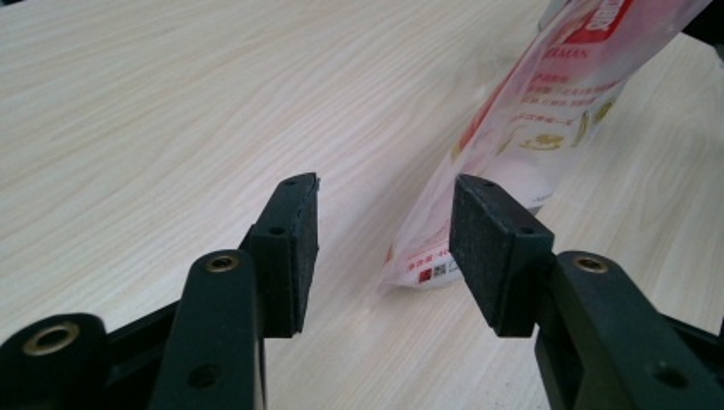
Prompt: What's the range from the camera to point (550, 327)?
A) 21 centimetres
B) 15 centimetres
C) 10 centimetres
D) 7 centimetres
Response: D) 7 centimetres

Prompt: Guess how far point (270, 98) is from the lens.
A) 67 centimetres
B) 46 centimetres
C) 99 centimetres
D) 31 centimetres
Response: D) 31 centimetres

Prompt: How far into the scene is point (620, 144), counting from the camera?
A) 10 centimetres
B) 15 centimetres
C) 22 centimetres
D) 33 centimetres
Response: D) 33 centimetres

Prompt: Which is nearer in depth, point (110, 277) or point (130, 163)?
A) point (130, 163)
B) point (110, 277)
Response: B) point (110, 277)

Prompt: what's the real distance point (154, 250) to point (130, 163)
A) 7 centimetres
B) 16 centimetres
Response: A) 7 centimetres

